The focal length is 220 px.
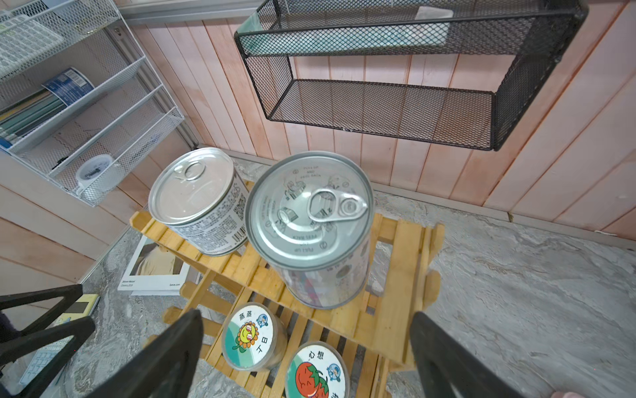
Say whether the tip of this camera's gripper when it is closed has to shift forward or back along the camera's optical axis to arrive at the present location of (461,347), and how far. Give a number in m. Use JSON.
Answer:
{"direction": "back", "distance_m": 0.024}

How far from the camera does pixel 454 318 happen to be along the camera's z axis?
0.39 m

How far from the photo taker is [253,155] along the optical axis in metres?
0.74

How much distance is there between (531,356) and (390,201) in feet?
1.07

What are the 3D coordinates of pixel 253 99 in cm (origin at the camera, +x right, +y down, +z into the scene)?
(-13.1, -22.8, 56.0)

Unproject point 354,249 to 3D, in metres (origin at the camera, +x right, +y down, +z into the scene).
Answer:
(0.025, 0.025, 0.113)

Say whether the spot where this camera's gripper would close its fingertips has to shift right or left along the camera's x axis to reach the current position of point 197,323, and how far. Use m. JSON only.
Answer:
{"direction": "left", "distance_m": 0.045}

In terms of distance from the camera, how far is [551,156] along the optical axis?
36.6 cm

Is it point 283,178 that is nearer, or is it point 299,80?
point 283,178

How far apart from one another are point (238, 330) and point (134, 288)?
320 mm

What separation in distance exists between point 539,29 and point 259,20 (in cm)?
29.2

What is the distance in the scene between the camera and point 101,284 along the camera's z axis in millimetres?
568

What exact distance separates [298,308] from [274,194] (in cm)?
9.5

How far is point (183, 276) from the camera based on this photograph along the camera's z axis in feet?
1.60

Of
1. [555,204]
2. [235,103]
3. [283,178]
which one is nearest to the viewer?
[283,178]

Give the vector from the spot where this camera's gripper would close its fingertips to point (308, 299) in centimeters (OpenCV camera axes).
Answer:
(0.2, 1.6, 6.0)

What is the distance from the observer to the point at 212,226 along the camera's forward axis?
0.588 feet

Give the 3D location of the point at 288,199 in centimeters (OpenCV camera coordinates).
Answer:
(-1.0, 0.2, 13.2)

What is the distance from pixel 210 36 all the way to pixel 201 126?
324mm

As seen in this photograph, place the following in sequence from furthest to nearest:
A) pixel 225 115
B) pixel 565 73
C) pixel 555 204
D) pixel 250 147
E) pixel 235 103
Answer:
pixel 250 147, pixel 225 115, pixel 235 103, pixel 555 204, pixel 565 73

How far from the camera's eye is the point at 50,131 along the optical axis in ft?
1.56

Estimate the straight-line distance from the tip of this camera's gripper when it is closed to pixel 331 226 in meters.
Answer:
0.04

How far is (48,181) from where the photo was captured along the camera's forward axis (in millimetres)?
518

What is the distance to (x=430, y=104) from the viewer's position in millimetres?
339

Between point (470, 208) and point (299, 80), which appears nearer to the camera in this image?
point (299, 80)

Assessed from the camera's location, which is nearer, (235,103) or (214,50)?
(214,50)

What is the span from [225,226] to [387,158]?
1.457ft
